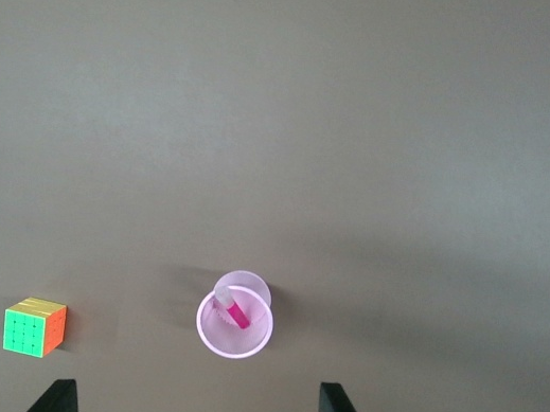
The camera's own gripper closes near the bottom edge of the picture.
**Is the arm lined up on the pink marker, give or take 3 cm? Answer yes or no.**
Yes.

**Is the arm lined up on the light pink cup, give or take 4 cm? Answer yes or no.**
No.

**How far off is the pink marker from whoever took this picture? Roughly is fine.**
The z-distance from the camera to the pink marker is 48 cm.

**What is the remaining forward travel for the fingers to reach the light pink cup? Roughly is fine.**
Only counting the approach direction, the light pink cup is forward of the fingertip plane by 36 cm.

